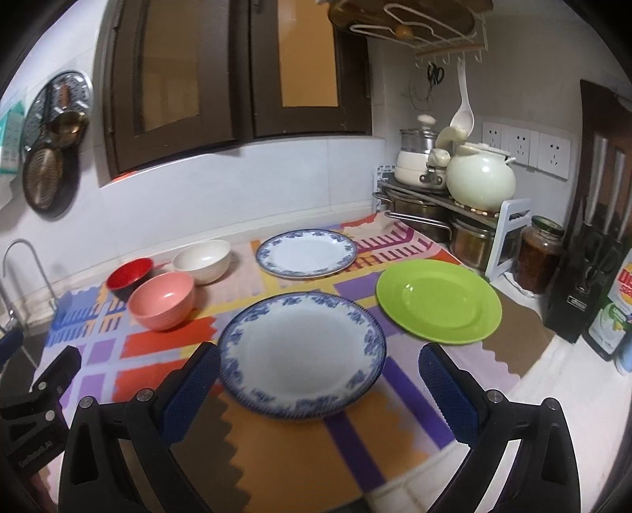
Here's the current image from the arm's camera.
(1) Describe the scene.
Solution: This is a kitchen counter covered with a colourful patterned cloth, with plates and bowls set out on it. Pots and a knife block stand to the right, and dark cabinets hang on the white wall above. Black gripper parts show along the lower edge.
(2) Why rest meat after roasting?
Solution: Resting helps the meat keep its juices when it is cut.
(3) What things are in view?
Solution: There are plates, bowls, pots, a jar, a knife block, wall sockets, a hanging white spoon, scissors, a faucet, cabinets and a patterned cloth.
(4) Guess how far the green plate at pixel x=439, y=297 is from the lens.
Solution: 37.6 cm
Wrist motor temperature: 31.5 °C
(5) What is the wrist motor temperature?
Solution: 31.5 °C
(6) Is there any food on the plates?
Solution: No, the plates are empty.
